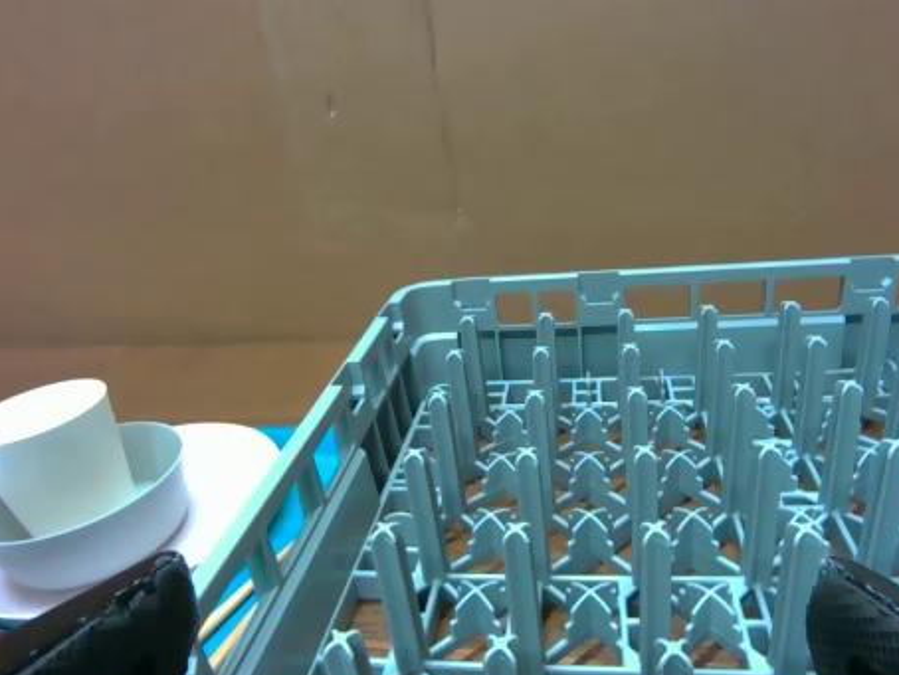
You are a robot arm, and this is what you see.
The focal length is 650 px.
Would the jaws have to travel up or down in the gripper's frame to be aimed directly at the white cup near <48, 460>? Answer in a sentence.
In gripper coordinates, the vertical direction toward the white cup near <48, 460> is down.

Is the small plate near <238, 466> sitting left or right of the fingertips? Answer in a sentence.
In the photo, the small plate near <238, 466> is found to the left of the gripper.

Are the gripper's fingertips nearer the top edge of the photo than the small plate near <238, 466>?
No.

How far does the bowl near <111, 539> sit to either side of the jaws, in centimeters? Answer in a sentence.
Relative to the jaws, the side-to-side position of the bowl near <111, 539> is 21.2 cm to the left.

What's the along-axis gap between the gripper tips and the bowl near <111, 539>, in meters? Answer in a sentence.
Projected onto the approach axis, the distance from the fingertips to the bowl near <111, 539> comes to 0.200 m.

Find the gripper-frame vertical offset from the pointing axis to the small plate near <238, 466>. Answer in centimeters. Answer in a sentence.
The TCP, moving up or down in the gripper frame to center on the small plate near <238, 466>, needs to go 17.7 cm down.

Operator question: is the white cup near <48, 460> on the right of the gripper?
no

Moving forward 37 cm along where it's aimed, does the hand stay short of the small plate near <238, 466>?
no

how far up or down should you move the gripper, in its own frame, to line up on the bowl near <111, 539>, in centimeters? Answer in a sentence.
The up/down move of the end effector in its own frame that lines it up with the bowl near <111, 539> is 16.4 cm down.

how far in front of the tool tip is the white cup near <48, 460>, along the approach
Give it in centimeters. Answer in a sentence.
Measured along the approach axis, the fingertips are short of the white cup near <48, 460> by 22.3 cm.

